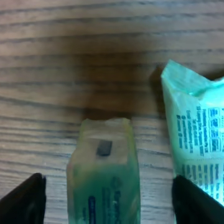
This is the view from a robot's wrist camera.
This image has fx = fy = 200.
(1) Based on the hand-eye camera, up or down to aim at the small pale-green pack seen at 103,165? Tell me briefly.
Solution: Direction: up.
